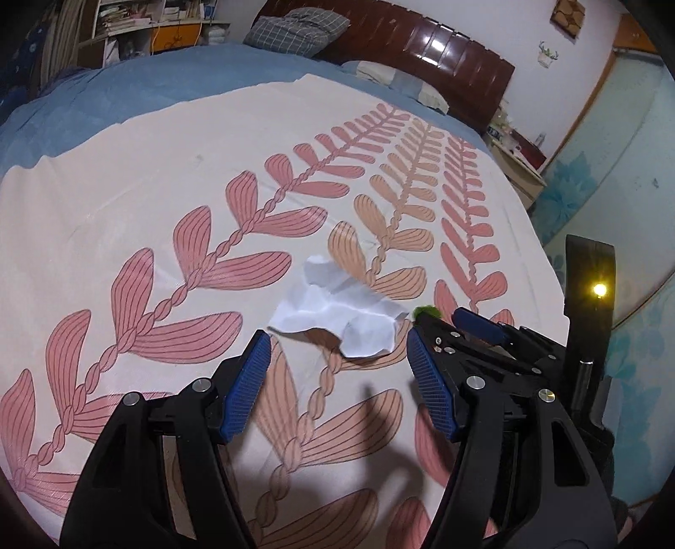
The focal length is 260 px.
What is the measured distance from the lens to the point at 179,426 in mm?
54

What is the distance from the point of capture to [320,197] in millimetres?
270

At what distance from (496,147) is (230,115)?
1447 millimetres

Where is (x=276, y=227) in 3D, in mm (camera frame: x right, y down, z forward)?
(-53, -38, 222)

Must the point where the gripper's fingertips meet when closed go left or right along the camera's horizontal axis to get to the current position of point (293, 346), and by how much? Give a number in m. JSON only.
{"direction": "left", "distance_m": 0.027}

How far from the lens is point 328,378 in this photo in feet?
0.489

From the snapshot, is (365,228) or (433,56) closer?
(365,228)

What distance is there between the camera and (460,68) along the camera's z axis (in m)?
1.097

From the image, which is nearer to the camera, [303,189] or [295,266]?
[295,266]

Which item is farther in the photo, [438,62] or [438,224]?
[438,62]

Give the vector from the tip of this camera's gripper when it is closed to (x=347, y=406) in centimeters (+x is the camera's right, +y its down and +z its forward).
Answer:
(0.7, 4.5, 0.8)

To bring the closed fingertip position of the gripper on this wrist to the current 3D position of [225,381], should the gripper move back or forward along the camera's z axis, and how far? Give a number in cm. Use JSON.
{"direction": "back", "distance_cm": 5.0}

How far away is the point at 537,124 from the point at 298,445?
82.65 inches

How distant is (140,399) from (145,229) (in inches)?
6.37

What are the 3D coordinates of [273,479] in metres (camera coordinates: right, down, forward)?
(-0.032, 0.104, 0.096)

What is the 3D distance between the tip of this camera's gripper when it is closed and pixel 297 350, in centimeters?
3.9

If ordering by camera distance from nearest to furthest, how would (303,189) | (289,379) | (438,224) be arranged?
(289,379)
(303,189)
(438,224)

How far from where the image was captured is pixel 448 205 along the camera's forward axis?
1.234 ft

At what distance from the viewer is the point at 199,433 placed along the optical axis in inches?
2.10

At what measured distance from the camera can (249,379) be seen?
91 millimetres

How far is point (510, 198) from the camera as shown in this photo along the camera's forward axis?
536 millimetres

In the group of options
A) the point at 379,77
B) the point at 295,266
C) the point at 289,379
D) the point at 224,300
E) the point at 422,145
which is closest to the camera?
the point at 289,379

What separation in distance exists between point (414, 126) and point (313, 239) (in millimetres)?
600

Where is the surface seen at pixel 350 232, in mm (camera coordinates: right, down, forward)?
(13, -38, 250)

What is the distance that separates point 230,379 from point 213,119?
40.0 cm

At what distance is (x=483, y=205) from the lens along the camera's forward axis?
17.17 inches

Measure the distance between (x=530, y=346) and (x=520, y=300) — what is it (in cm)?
15.6
